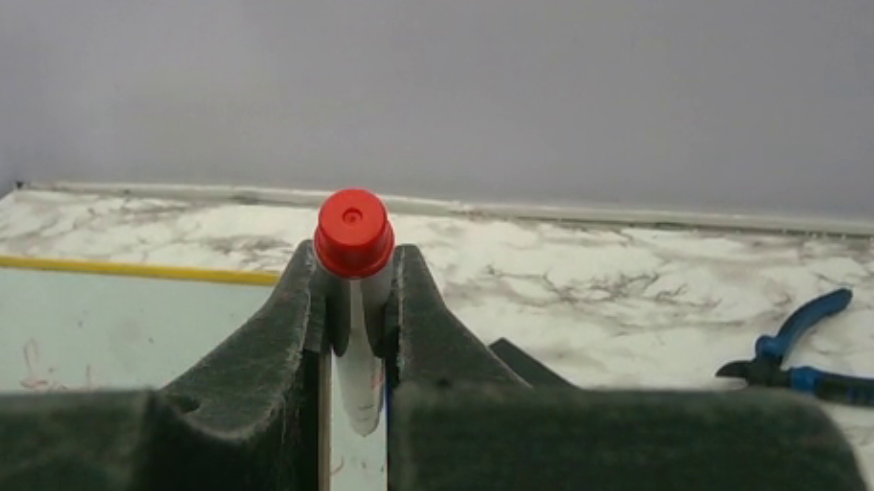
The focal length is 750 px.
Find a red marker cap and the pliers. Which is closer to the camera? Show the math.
Red marker cap: at (353, 236), depth ~ 9.8 cm
Pliers: at (763, 371), depth ~ 51.0 cm
Comparison: 9.8 < 51.0
Answer: red marker cap
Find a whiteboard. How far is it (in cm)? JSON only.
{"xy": [0, 323], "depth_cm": 41.0}
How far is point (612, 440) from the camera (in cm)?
3.7
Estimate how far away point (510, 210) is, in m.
0.77
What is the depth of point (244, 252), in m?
0.76
